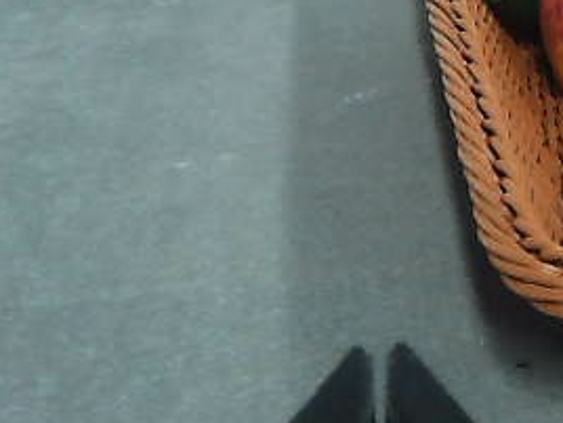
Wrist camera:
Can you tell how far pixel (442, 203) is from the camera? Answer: Depth: 33.3 cm.
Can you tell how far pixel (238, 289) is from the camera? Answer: Depth: 31.4 cm.
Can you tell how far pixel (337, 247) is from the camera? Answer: Depth: 32.3 cm.
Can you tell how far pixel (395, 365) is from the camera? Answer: Depth: 11.4 cm.
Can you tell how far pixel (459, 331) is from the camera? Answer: Depth: 28.4 cm.
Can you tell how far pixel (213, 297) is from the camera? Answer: Depth: 31.2 cm.
